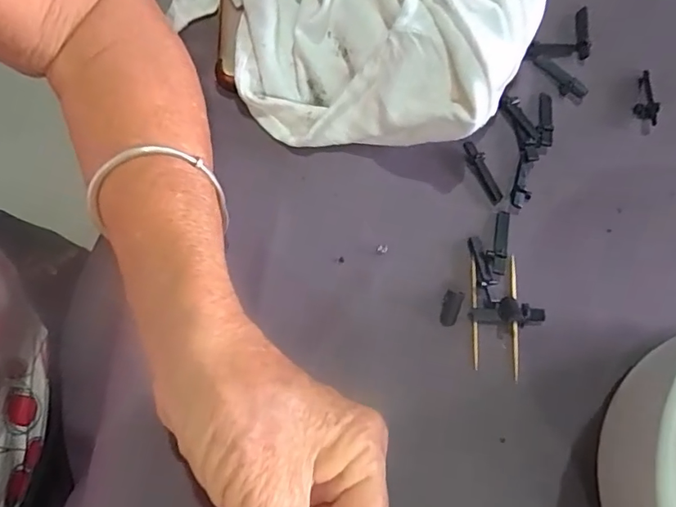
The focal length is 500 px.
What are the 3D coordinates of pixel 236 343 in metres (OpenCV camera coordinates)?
(-0.036, 0.032, 0.178)

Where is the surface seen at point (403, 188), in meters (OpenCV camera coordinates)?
(0.035, -0.035, 0.267)

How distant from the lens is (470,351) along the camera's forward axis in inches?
9.54

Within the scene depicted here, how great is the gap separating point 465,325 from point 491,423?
0.047 m

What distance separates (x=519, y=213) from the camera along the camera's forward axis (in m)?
0.261

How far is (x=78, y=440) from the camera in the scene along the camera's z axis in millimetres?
299

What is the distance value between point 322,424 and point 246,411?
0.095 ft

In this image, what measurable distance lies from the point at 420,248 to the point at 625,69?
162mm

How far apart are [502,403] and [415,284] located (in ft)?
0.230

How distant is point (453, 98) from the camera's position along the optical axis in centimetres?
23.9

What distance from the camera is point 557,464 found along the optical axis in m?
0.226

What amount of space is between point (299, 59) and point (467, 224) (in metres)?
0.125

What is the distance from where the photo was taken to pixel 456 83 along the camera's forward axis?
0.236m

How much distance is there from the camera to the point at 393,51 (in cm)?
24.6

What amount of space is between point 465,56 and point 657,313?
0.158 m

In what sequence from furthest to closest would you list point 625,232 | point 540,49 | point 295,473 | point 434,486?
point 540,49, point 625,232, point 434,486, point 295,473

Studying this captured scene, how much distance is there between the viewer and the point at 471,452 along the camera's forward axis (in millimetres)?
231

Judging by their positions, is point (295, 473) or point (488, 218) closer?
point (295, 473)

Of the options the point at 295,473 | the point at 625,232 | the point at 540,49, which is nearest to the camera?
the point at 295,473

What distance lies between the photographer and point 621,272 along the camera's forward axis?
0.831 ft

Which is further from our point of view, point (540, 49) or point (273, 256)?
point (540, 49)

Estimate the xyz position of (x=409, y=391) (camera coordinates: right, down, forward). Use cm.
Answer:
(3.5, 6.7, 24.1)
